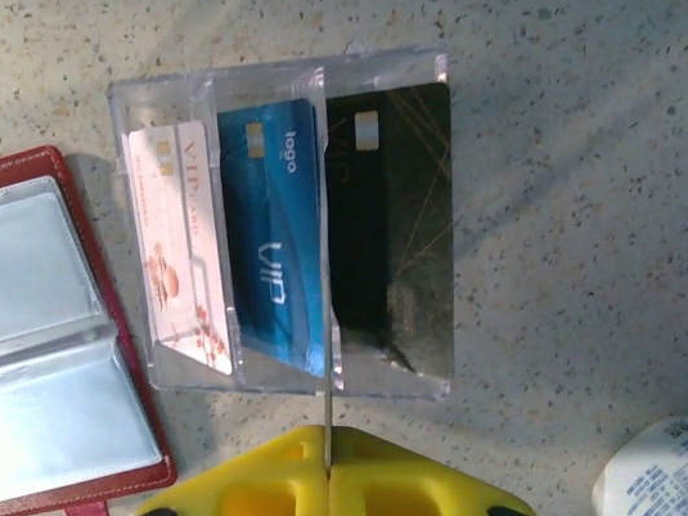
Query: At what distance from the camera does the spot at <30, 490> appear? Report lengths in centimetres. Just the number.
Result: 22.2
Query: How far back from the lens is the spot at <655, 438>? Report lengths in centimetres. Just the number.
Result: 21.9
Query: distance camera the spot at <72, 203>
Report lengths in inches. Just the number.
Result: 7.8
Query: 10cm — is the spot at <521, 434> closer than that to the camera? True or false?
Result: false
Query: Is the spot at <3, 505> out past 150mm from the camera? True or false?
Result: true
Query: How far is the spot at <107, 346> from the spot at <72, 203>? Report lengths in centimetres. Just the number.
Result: 6.1
